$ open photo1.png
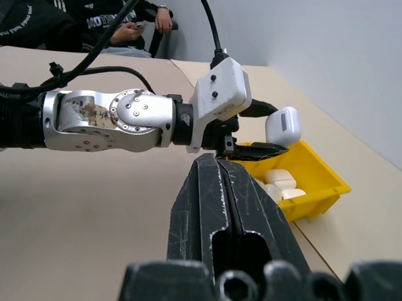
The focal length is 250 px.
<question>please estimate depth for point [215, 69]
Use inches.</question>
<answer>Approx. 9.3 inches.</answer>
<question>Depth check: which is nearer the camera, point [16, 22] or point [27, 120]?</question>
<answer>Point [27, 120].</answer>
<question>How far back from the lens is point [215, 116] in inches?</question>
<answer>Approx. 9.4 inches.</answer>
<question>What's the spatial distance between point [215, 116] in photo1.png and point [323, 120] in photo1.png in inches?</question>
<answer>Approx. 21.5 inches.</answer>
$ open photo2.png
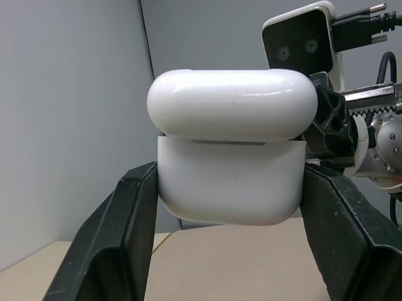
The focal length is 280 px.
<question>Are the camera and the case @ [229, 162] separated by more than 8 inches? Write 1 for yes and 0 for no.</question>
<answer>0</answer>
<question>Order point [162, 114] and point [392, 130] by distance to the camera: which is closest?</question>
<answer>Point [162, 114].</answer>
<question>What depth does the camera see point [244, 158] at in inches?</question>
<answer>Approx. 3.5 inches.</answer>
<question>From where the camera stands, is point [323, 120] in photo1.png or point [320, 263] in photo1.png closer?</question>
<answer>Point [320, 263] in photo1.png.</answer>
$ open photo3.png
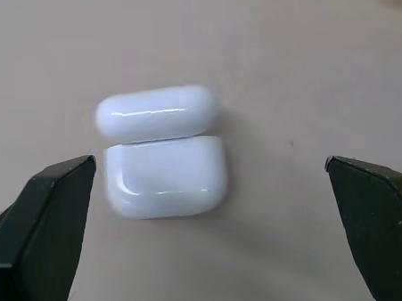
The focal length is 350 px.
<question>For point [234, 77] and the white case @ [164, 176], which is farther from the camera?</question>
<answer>Point [234, 77].</answer>
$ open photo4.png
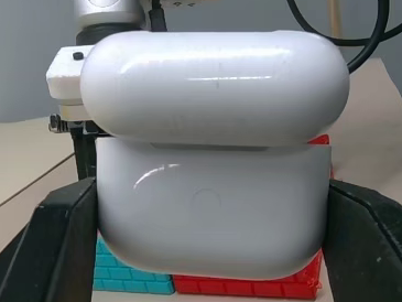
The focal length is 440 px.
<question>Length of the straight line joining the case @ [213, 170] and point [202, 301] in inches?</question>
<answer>Approx. 5.5 inches.</answer>
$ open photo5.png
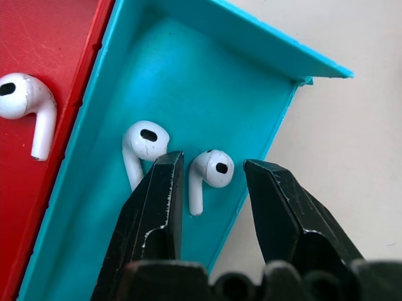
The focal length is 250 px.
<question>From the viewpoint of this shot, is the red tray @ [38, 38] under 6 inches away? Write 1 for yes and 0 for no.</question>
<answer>1</answer>
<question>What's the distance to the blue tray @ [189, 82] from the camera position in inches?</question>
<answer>Approx. 4.0 inches.</answer>
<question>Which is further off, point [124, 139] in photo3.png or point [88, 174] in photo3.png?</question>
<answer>Point [124, 139] in photo3.png.</answer>
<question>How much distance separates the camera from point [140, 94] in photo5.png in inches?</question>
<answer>Approx. 3.8 inches.</answer>
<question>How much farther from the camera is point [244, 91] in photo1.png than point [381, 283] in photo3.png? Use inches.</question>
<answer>5.2 inches.</answer>
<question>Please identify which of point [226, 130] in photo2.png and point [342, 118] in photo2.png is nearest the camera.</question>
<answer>Point [226, 130] in photo2.png.</answer>
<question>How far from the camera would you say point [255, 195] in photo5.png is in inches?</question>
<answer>Approx. 3.5 inches.</answer>
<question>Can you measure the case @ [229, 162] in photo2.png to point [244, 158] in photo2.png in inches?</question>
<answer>Approx. 0.2 inches.</answer>
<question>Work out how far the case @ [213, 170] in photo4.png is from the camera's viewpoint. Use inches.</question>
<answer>Approx. 3.5 inches.</answer>
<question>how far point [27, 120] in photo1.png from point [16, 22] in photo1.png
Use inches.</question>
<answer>Approx. 36.2 inches.</answer>
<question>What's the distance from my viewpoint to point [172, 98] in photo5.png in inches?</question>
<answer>Approx. 4.0 inches.</answer>
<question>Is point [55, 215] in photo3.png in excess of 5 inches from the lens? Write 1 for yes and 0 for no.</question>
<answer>0</answer>
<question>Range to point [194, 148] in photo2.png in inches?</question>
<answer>Approx. 3.6 inches.</answer>
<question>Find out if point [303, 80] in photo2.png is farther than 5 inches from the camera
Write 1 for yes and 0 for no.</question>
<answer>0</answer>
